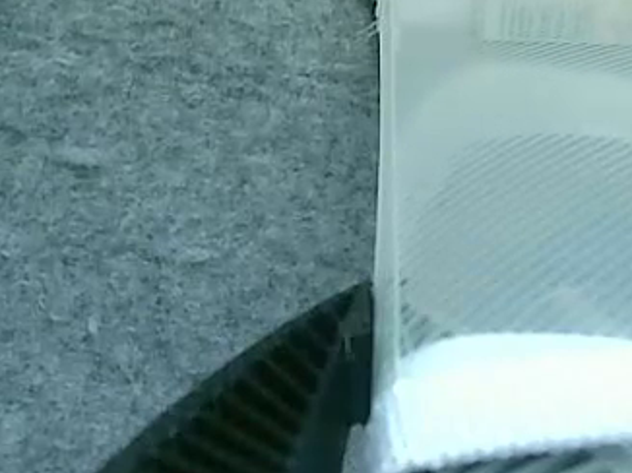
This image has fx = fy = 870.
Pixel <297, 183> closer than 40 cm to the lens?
yes

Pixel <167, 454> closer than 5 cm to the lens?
no

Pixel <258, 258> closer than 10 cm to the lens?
no

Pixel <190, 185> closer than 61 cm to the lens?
yes

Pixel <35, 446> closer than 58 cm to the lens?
yes

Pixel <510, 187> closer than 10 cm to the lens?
no

